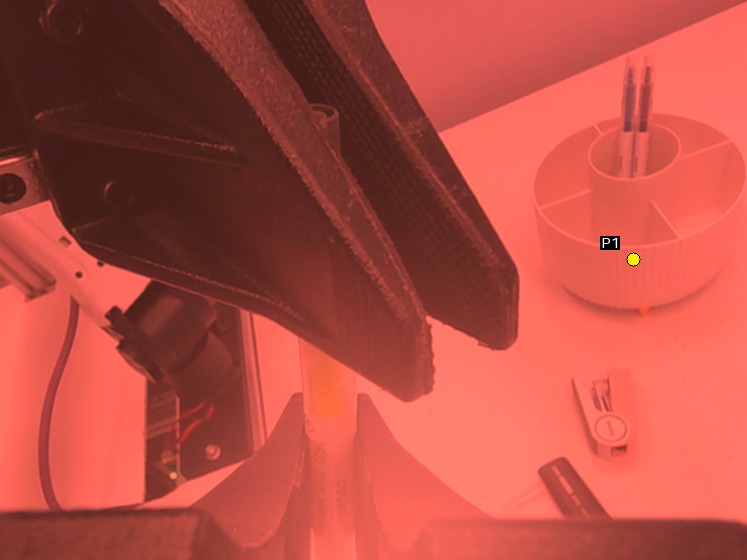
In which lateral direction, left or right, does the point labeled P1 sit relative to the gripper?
Right

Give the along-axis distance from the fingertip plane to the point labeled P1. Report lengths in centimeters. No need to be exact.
22 cm

